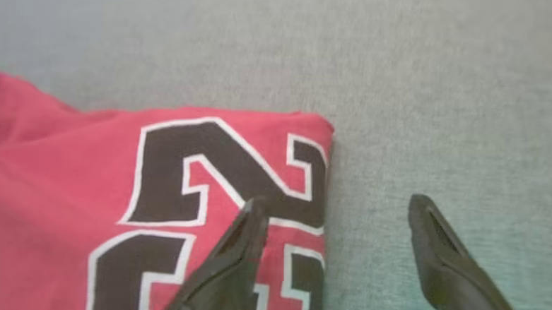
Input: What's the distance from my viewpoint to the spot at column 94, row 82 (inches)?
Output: 9.3
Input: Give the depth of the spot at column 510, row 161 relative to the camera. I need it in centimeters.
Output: 13.5
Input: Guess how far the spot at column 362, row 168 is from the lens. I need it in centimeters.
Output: 15.1
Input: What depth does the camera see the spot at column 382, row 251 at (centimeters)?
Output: 12.9
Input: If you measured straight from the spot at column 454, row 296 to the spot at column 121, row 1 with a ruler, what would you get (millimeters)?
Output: 326
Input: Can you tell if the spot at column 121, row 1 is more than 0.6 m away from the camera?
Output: no
